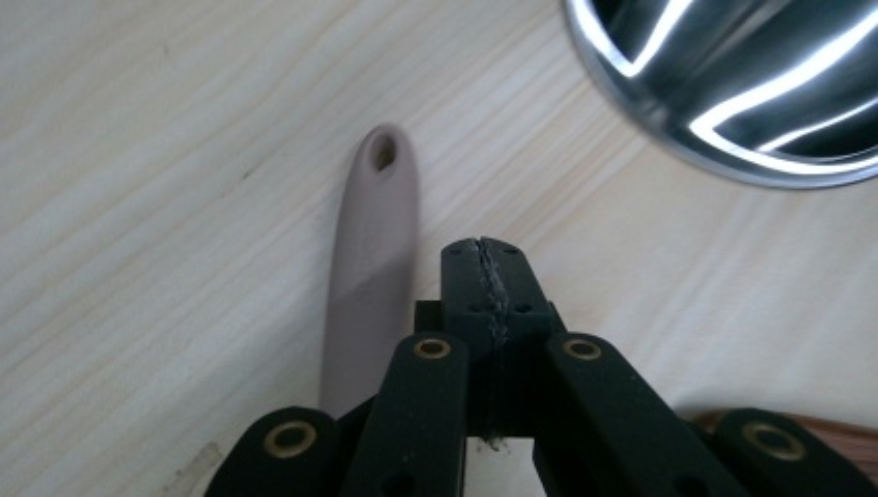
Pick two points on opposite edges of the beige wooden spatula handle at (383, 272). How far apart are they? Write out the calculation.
Real size ≈ 2.3 cm
Opposite edges: (331, 267), (412, 275)
Size in pixels = √((412 − 331)² + (275 − 267)²) = 81 px
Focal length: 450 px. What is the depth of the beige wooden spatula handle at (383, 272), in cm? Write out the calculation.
Distance from the camera = focal length × real size ÷ size in pixels = 450 × 2.3 ÷ 81 = 12.8 cm
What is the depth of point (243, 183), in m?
0.137
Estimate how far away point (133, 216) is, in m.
0.134
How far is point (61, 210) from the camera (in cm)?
13.4
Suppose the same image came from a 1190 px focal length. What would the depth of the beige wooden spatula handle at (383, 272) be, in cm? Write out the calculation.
Distance from the camera = focal length × real size ÷ size in pixels = 1190 × 2.3 ÷ 81 = 33.8 cm
